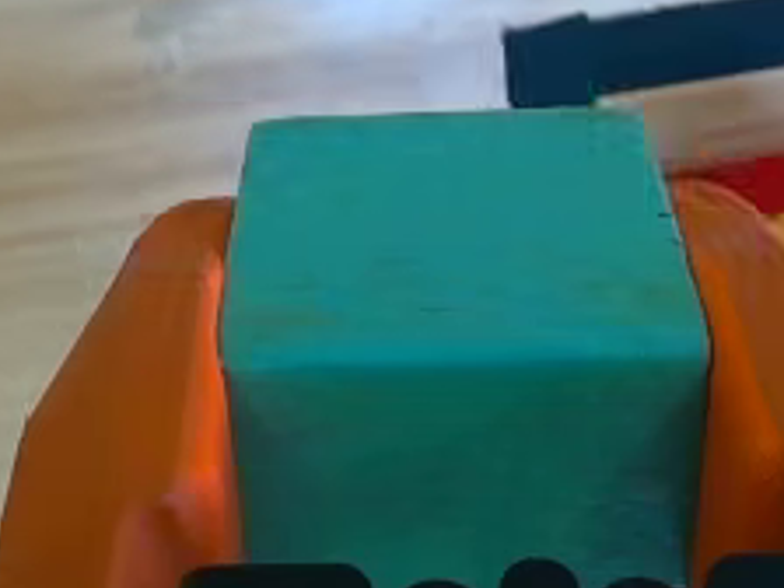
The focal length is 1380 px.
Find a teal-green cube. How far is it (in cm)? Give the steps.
Position in the image: (460, 341)
Edge pixels: (225, 364), (708, 349)
Size in the image = sqrt((708 - 225)**2 + (364 - 349)**2) = 483 px
Actual size ~ 3.9 cm
Distance from the camera = focal length * actual size / size in the image = 1380 * 3.9 / 483 = 11.1 cm
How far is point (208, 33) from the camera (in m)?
0.317
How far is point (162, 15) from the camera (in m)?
0.315
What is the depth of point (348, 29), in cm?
31.8
